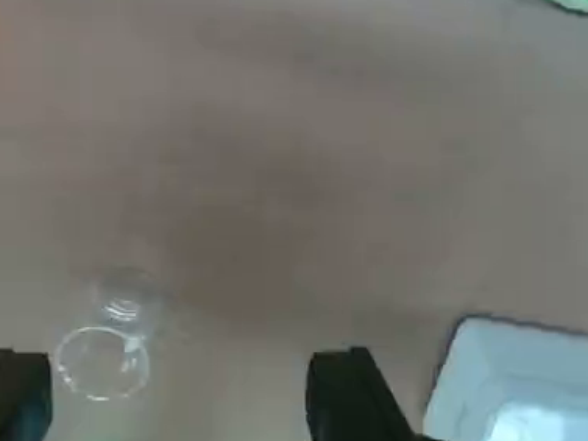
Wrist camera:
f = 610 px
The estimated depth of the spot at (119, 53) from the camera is forty-seven centimetres.
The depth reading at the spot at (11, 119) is forty-nine centimetres.
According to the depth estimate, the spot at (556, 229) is fifty-five centimetres from the camera.
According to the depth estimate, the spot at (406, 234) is fifty-five centimetres from the camera.
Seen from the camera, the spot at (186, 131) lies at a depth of fifty centimetres.
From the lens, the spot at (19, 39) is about forty-six centimetres away.
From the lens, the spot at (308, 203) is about fifty-three centimetres away.
